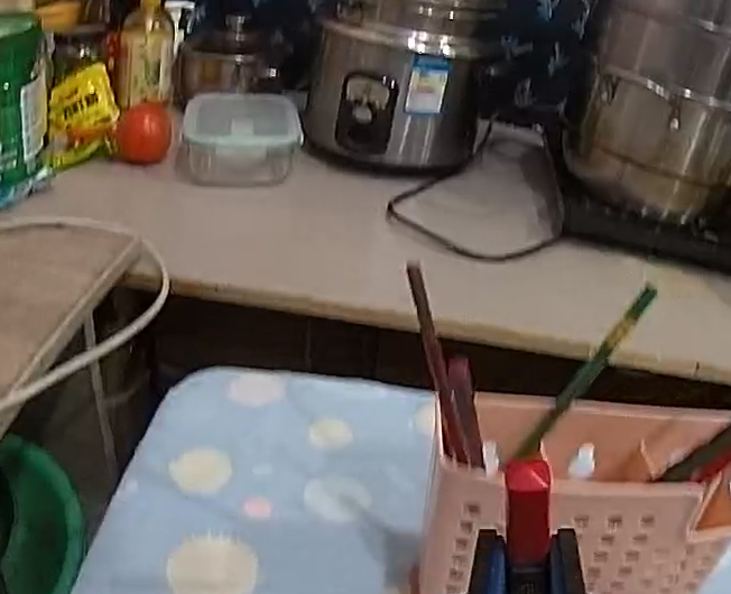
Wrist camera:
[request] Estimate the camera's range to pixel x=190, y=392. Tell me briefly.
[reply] Depth: 57.5 cm.
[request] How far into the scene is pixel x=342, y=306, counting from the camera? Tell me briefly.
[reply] Estimated at 64.3 cm.
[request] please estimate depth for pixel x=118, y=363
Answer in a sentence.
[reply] I'd estimate 80.4 cm.
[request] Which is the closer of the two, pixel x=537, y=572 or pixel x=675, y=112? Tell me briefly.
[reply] Looks like pixel x=537, y=572.
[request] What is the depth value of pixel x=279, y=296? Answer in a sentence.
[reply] The depth is 64.7 cm.
